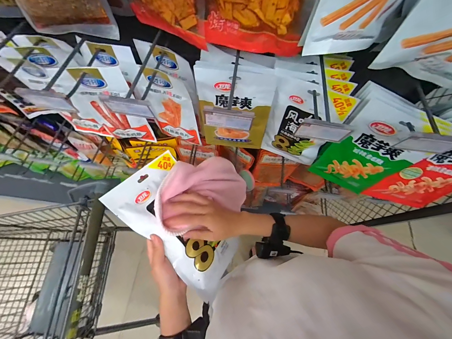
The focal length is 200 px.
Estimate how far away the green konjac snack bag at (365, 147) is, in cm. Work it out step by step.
Edge pixels: (413, 116), (342, 187)
Real size ~ 23.1 cm
Size in pixels = sqrt((413 - 342)**2 + (187 - 116)**2) = 100 px
Distance = focal length * real size / size in pixels = 200 * 23.1 / 100 = 46.2 cm
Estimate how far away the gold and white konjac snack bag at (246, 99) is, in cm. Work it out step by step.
Edge pixels: (234, 65), (234, 146)
Real size ~ 20.7 cm
Size in pixels = 146 - 65 = 81 px
Distance = focal length * real size / size in pixels = 200 * 20.7 / 81 = 51.1 cm
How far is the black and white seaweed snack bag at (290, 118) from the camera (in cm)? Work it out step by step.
Edge pixels: (308, 82), (288, 159)
Real size ~ 20.1 cm
Size in pixels = sqrt((308 - 288)**2 + (159 - 82)**2) = 80 px
Distance = focal length * real size / size in pixels = 200 * 20.1 / 80 = 50.3 cm
